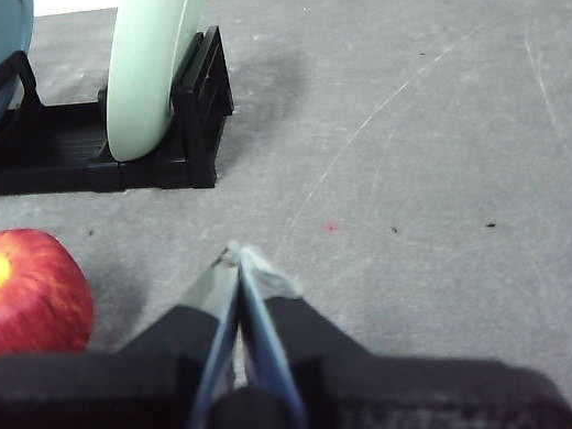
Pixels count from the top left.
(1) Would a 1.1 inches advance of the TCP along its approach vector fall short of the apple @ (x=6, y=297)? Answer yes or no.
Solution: Yes
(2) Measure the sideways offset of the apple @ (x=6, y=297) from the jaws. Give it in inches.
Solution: From here, 4.0 inches to the left.
